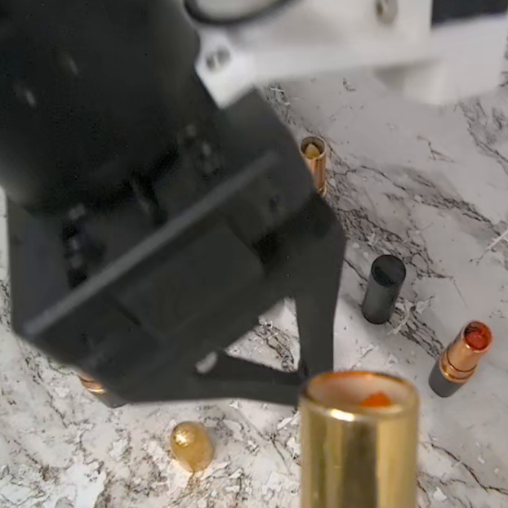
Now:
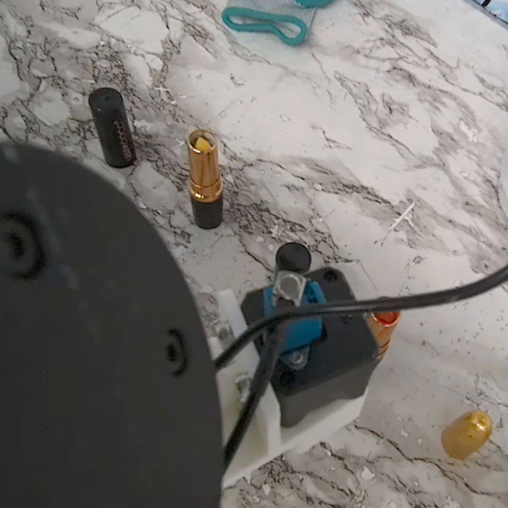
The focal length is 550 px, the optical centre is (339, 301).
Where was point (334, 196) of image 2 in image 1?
[433, 209]
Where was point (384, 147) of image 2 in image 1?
[490, 163]
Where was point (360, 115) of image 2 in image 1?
[468, 128]
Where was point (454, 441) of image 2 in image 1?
out of view
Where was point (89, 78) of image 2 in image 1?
hidden
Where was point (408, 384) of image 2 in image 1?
[490, 410]
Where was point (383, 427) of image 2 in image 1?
[460, 450]
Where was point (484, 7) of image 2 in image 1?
out of view
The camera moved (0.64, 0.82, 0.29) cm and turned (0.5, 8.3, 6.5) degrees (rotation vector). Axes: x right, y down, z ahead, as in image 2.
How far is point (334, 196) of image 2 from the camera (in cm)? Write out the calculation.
In image 1: (433, 209)
Lens distortion: small, but non-square pixels can throw off triangulation
Depth ≈ 38.1 cm
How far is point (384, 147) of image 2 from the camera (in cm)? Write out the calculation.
In image 1: (490, 163)
Lens distortion: small, but non-square pixels can throw off triangulation
Depth ≈ 40.9 cm
